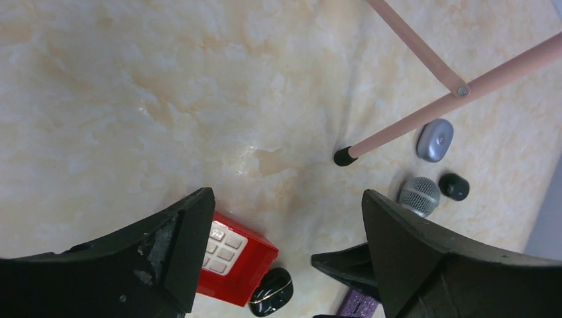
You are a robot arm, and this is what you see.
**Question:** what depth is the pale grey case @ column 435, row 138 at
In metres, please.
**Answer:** about 0.390m

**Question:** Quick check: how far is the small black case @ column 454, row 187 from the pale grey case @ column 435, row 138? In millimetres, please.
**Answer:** about 106mm

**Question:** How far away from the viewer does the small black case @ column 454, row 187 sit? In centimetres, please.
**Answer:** about 44.2cm

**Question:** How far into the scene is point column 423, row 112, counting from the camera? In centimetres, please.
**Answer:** about 23.3cm

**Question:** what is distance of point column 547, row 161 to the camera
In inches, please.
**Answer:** about 26.5in

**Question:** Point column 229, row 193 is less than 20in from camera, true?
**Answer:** yes

